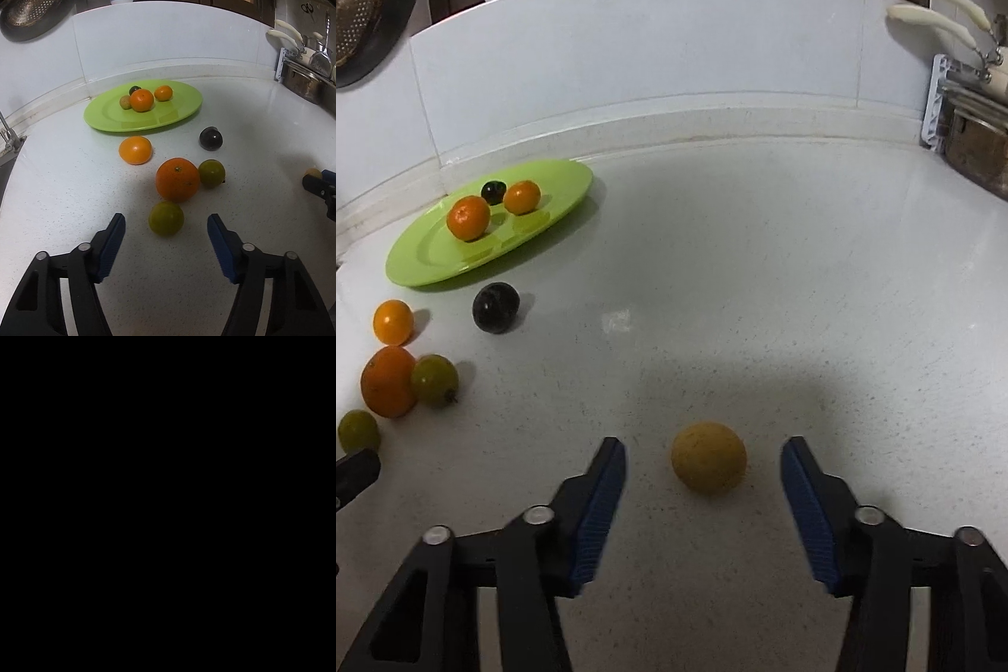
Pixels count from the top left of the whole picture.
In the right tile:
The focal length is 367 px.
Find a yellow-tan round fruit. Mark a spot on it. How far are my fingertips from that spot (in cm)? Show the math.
Where the fingertips would meet: at (706, 447), depth ≈ 12.9 cm
Yellow-tan round fruit: at (709, 456), depth ≈ 11.9 cm
Ahead = object depth - fingertip depth = 11.9 - 12.9 = -1.0 cm
Right of the fingertips ≈ 0.1 cm
Down from the fingertips ≈ 0.1 cm
Straight-line distance = √(ahead² + right² + down²) = √((-1.0)² + 0.1² + 0.1²) = 1.0 cm
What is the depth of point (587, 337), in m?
0.190
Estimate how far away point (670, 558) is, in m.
0.115
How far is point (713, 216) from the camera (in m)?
0.269
